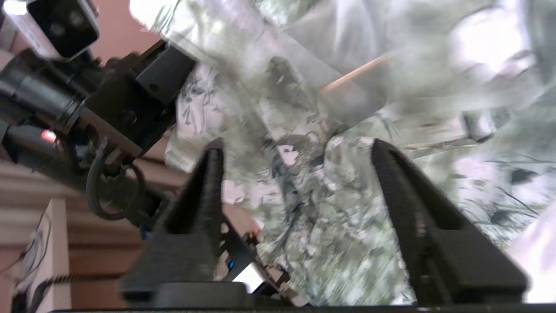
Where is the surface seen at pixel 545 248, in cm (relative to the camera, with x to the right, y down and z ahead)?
(31.2, 10.8, 31.7)

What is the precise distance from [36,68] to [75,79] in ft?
0.112

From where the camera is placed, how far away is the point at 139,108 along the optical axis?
8.09 inches

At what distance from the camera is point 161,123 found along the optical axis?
22.0 cm

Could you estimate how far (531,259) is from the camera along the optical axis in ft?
1.053

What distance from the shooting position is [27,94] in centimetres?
23.0

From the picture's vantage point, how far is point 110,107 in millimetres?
191

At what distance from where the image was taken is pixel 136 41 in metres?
0.989

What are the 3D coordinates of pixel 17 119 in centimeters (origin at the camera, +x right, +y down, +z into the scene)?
(-23.2, -3.2, 24.4)

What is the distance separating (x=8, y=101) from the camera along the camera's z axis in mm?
235

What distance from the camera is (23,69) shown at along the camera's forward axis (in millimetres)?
226

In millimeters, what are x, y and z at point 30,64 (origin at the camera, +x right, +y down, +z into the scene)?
(-206, -76, 228)

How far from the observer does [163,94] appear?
20.1cm
